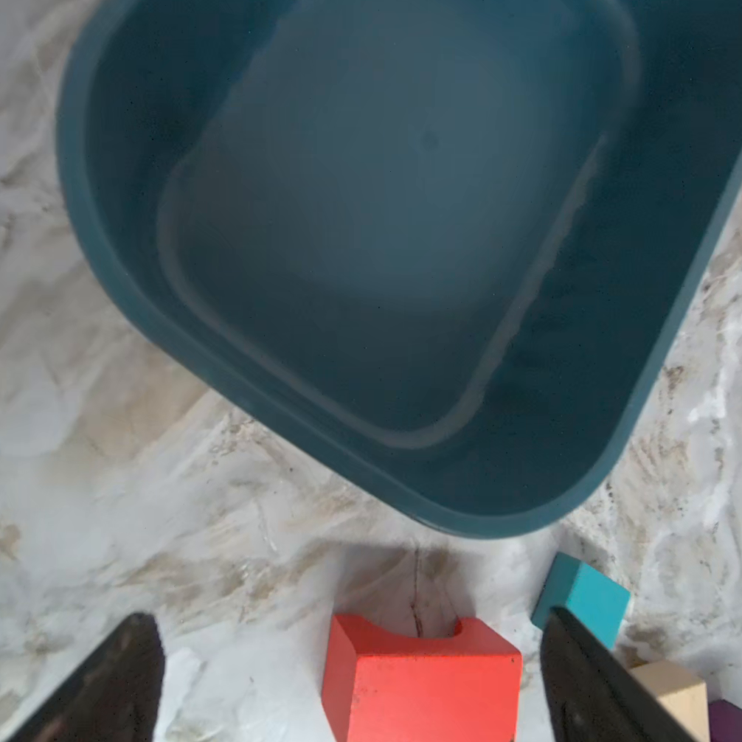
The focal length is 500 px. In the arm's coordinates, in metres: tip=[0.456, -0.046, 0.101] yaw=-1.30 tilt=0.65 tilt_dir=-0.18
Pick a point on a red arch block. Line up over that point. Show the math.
Red arch block: pixel (427, 690)
Spot straight below the gripper: (281, 531)
Offset right in the image ≈ 0.041 m
Offset up in the image ≈ -0.042 m
Image right, in the arm's axes = (cos(yaw), sin(yaw)) = (cos(-1.30), sin(-1.30)) = (0.267, -0.964)
Image up, in the arm's axes = (-sin(yaw), cos(yaw)) = (0.964, 0.267)
Move = offset right × image right + offset up × image up = 0.041 × (0.267, -0.964) + (-0.042) × (0.964, 0.267) = (-0.030, -0.051) m
Goal = tip + move = (0.456, -0.046) + (-0.030, -0.051) = (0.426, -0.097) m
Length of the move = √((-0.030)² + (-0.051)²) = 0.059 m
Lined up before the move (within 0.02 m)? 0.059 ≥ 0.02, so no
